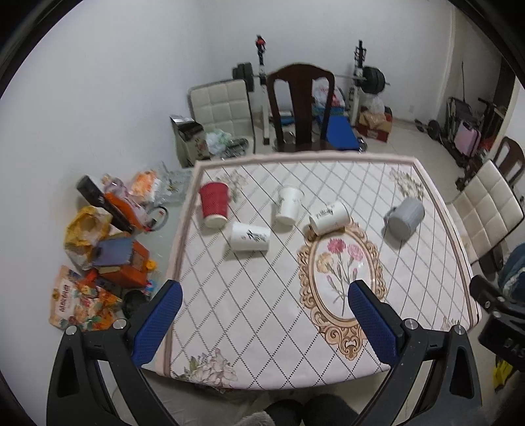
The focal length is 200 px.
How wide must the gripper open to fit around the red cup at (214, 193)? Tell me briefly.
To grasp the red cup at (214, 193), the gripper must open about 69 mm.
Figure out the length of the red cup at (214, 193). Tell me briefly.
Lengthwise, the red cup at (214, 193) comes in at around 124 mm.
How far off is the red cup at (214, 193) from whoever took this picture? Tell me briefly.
The red cup at (214, 193) has a depth from the camera of 519 mm.
